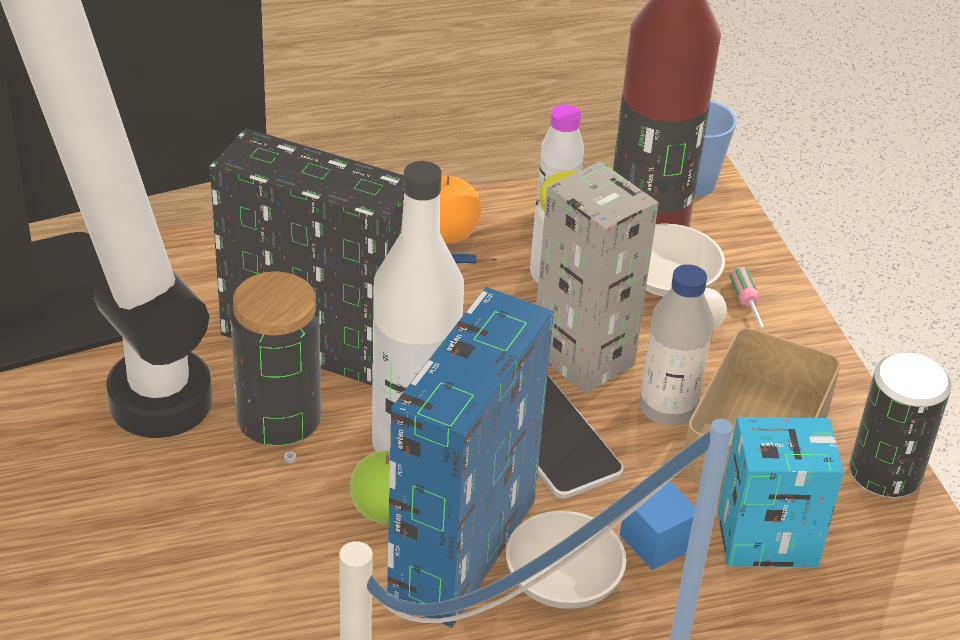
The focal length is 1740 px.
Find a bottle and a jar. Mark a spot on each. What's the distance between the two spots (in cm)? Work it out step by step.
Bottle: at (677, 349), depth ≈ 155.2 cm
Jar: at (276, 358), depth ≈ 149.2 cm
Difference across the image ≈ 35.0 cm
Depth difference = 155.2 - 149.2 = 6.0 cm
Distance = sqrt(difference across the image^2 + depth difference^2) = sqrt(35.0^2 + 6.0^2) = 35.5 cm
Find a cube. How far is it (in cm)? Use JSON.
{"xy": [660, 527], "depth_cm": 145.8}
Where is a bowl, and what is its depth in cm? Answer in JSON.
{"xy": [576, 575], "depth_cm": 146.9}
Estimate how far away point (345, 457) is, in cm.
156.4
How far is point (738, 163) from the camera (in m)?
3.54
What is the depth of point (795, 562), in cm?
148.8
